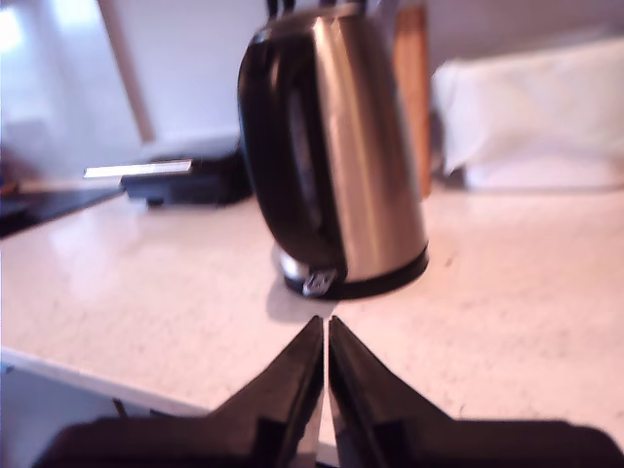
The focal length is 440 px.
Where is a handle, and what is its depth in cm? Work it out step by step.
Location: (278, 68)
Edges: (270, 40), (302, 261)
Apparent size = sqrt((302 - 270)^2 + (261 - 40)^2) = 223 px
Physical size ≈ 16.1 cm
Depth = focal length * physical size / apparent size = 440 * 16.1 / 223 = 31.8 cm
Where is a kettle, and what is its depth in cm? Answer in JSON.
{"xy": [328, 153], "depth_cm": 34.5}
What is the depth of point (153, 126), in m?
1.083
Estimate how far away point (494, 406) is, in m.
0.258
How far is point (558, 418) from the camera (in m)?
0.241
